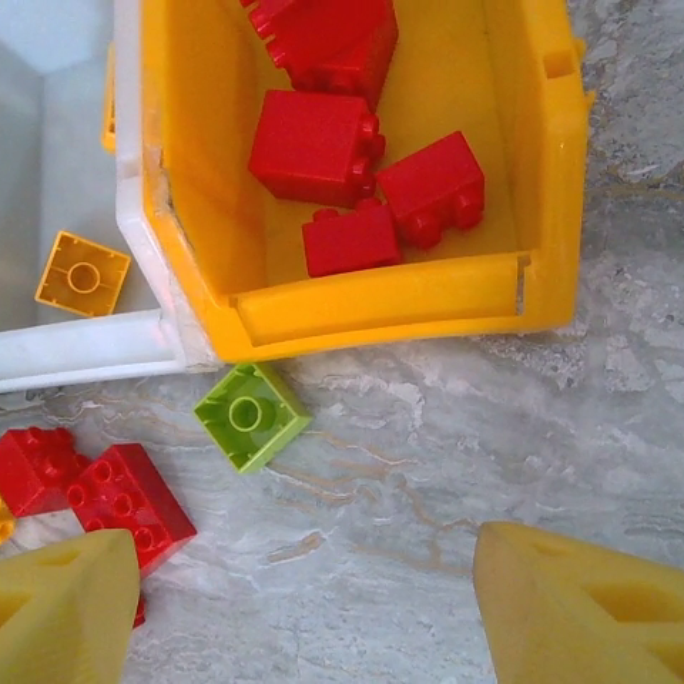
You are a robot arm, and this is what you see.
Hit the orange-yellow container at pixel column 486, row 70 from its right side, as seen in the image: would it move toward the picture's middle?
yes
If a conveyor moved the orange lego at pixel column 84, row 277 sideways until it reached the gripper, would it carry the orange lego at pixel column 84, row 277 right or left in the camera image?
right
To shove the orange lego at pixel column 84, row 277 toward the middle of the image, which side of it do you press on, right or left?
left
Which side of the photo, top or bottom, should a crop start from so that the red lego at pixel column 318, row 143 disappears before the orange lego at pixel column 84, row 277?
top
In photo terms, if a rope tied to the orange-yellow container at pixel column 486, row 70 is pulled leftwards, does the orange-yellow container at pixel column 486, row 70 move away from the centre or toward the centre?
toward the centre
